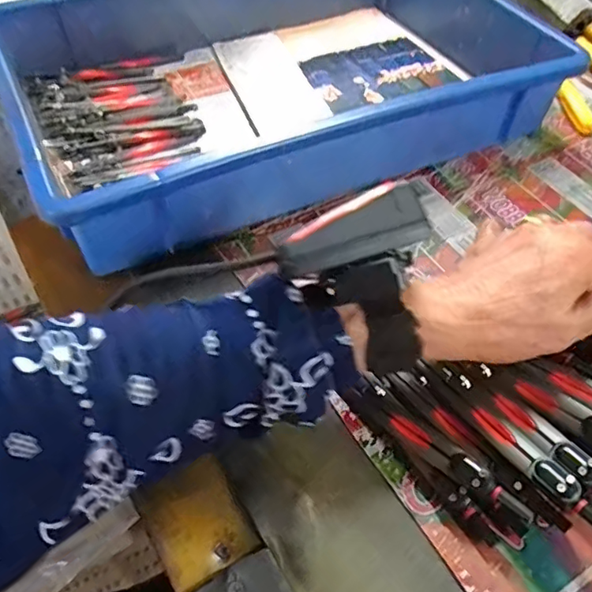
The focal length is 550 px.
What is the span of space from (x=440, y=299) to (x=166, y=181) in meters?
0.172

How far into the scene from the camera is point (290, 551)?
26.6cm

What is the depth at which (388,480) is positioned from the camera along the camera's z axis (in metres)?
0.291

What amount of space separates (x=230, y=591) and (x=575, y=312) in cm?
21.0

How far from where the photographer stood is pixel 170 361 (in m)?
0.239

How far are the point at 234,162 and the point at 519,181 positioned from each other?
248 mm

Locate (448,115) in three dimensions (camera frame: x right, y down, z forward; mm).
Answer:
(114, -135, 409)

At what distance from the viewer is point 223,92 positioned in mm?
507

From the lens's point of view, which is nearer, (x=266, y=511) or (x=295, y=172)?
(x=266, y=511)

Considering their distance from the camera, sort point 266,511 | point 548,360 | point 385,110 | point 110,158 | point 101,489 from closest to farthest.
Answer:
point 101,489 < point 266,511 < point 548,360 < point 385,110 < point 110,158

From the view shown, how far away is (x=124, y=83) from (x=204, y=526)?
39.0 cm

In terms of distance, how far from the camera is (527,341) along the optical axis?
26.5cm

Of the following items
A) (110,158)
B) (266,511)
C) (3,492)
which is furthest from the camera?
(110,158)

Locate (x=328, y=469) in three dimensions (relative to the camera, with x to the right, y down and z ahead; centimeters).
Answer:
(1.8, 9.3, 29.2)

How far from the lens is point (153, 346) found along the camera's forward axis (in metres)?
0.240

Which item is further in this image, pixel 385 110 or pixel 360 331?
pixel 385 110

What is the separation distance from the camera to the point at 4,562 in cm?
23.5

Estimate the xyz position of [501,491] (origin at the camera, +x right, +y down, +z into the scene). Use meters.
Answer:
(0.098, 0.094, 0.261)

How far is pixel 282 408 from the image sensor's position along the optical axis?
24.7 centimetres

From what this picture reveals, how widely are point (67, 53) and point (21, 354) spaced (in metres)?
0.381

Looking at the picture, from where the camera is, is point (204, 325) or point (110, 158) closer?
point (204, 325)

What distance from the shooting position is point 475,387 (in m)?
0.298

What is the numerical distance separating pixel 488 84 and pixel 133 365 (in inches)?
12.74
